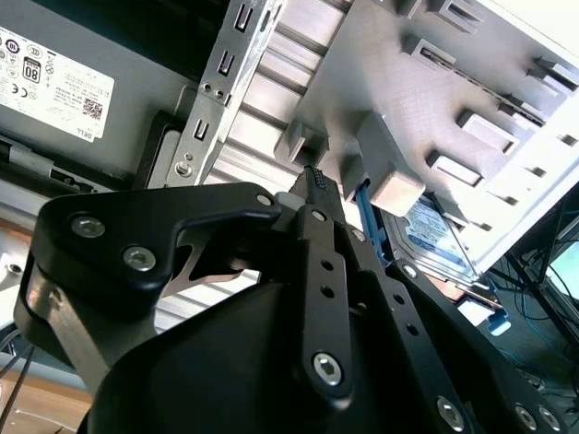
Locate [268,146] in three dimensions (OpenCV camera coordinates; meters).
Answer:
(-0.021, -0.073, 0.379)

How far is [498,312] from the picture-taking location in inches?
10.96

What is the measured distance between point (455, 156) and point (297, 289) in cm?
33.9

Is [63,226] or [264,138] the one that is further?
[264,138]

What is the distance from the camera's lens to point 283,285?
0.091m

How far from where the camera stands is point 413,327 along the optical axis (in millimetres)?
85

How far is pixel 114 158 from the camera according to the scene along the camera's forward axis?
0.717ft

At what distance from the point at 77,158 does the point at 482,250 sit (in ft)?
1.412

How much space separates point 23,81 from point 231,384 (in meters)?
0.217

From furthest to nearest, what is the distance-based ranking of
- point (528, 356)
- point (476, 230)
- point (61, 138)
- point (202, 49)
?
point (528, 356) > point (476, 230) > point (202, 49) > point (61, 138)

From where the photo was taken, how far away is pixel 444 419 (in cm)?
6.3

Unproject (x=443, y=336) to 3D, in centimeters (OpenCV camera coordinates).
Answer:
(4.2, 3.3, 9.9)

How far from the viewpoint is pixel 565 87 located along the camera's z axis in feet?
1.006

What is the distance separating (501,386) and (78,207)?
100 mm

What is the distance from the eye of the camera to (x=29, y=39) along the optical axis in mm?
185

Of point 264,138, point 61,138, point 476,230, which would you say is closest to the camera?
point 61,138

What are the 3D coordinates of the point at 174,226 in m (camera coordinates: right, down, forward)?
(-0.027, 0.002, 0.086)

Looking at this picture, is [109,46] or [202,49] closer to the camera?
[109,46]

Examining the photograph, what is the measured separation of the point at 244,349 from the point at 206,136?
14.9 cm

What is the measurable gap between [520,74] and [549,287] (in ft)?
3.419

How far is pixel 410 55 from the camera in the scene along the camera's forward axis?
0.300 meters

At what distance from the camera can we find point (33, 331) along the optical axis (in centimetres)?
8.3

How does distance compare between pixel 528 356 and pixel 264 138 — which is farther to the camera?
pixel 528 356
